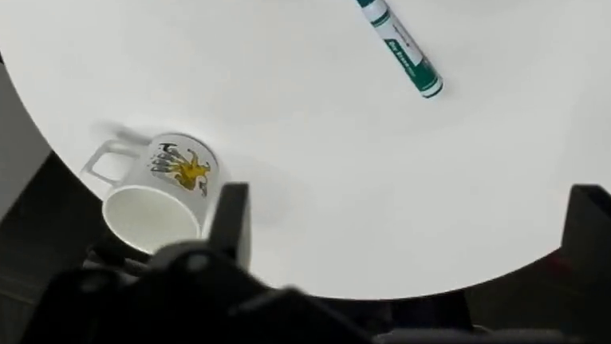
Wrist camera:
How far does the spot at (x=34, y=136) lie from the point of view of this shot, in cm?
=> 136.2
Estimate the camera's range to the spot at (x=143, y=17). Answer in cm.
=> 49.8
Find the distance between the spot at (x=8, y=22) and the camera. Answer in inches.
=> 20.7
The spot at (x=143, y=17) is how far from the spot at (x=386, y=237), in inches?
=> 13.2
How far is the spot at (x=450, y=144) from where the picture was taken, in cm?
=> 53.9
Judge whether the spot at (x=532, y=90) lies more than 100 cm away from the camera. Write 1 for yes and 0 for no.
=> 0
